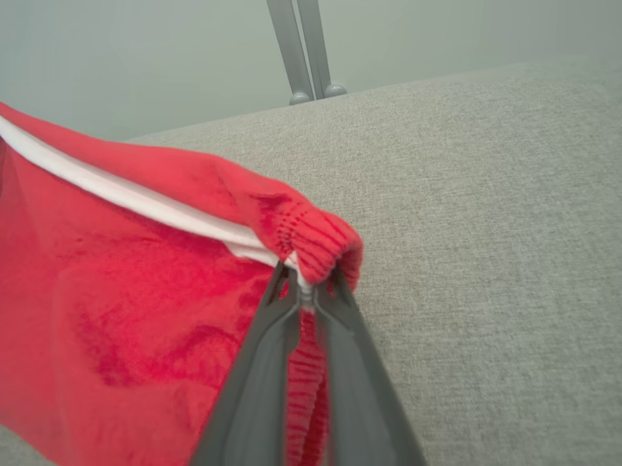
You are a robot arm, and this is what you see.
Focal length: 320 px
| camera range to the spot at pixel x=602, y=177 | 17.0 cm |
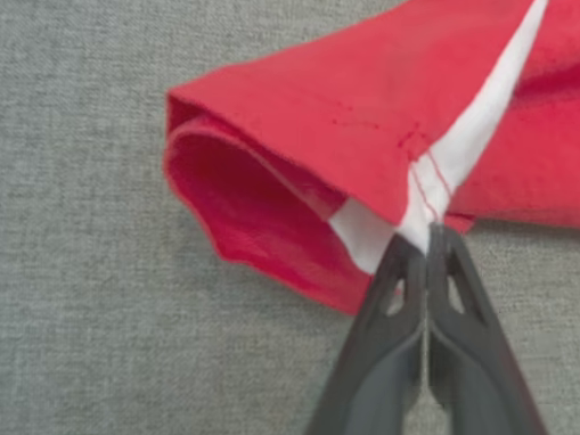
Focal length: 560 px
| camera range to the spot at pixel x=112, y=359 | 13.2 cm |
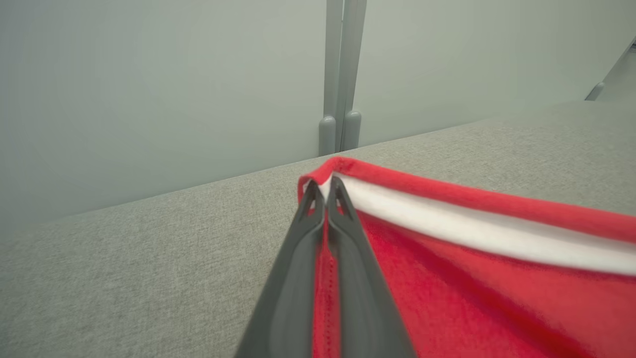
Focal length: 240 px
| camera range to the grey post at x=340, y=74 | 48.9 cm |
